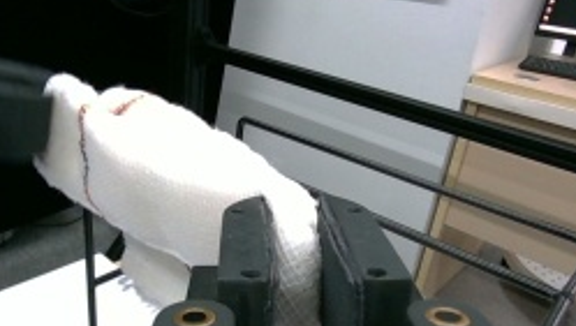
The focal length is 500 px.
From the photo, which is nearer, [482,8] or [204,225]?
[204,225]

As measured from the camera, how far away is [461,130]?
1.013 metres

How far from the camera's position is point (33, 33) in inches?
50.45

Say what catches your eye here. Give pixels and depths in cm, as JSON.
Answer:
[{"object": "towel", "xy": [165, 176], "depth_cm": 13.0}]

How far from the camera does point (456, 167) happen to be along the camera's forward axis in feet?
4.560

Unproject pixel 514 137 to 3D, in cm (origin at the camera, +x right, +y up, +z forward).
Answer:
(40.7, 4.4, 94.8)

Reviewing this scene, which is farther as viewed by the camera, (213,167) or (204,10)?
(204,10)

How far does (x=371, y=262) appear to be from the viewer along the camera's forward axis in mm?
79

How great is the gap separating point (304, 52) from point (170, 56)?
404 millimetres

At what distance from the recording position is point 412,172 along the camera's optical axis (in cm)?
144.0

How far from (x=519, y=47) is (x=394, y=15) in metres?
0.422

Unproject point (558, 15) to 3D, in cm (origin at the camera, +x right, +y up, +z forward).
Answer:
(76.3, 41.6, 152.3)

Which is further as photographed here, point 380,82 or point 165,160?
point 380,82

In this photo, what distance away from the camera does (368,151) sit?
1.515 meters

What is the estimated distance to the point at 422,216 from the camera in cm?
145.5

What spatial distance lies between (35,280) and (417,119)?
79.8 centimetres

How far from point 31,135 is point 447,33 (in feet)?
4.135

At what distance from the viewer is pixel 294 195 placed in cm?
11.1
